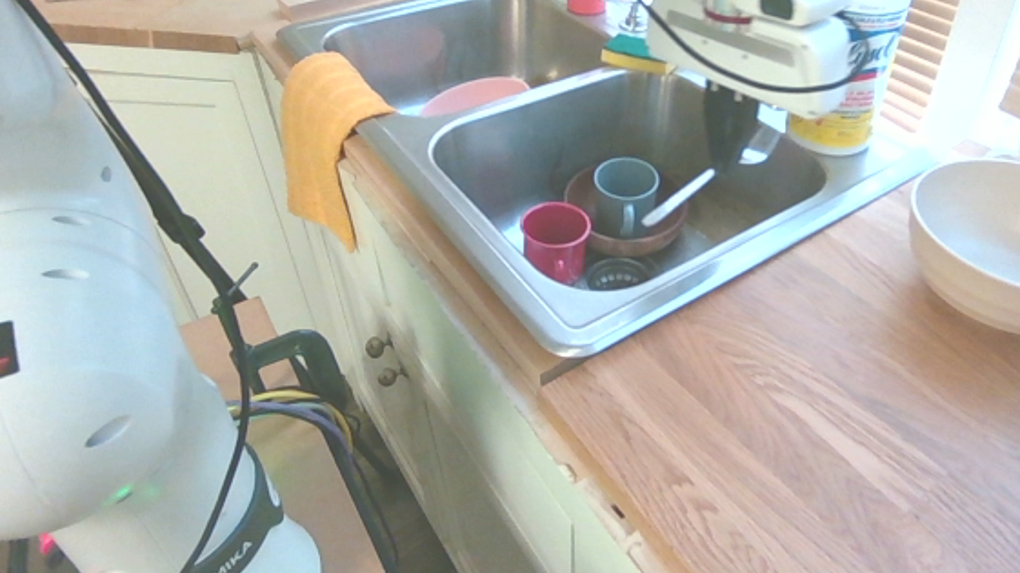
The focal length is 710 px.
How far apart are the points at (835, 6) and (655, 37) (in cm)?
18.6
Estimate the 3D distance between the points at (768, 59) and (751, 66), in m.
0.019
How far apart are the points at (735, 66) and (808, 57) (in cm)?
8.0
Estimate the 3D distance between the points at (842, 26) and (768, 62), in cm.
6.2
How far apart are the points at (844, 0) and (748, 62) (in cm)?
9.1
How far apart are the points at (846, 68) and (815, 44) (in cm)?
4.5
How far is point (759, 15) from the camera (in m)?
0.548
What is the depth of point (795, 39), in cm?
53.9
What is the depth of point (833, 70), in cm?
54.7
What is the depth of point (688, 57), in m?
0.649
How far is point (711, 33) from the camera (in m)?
0.619
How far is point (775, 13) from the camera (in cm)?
53.7
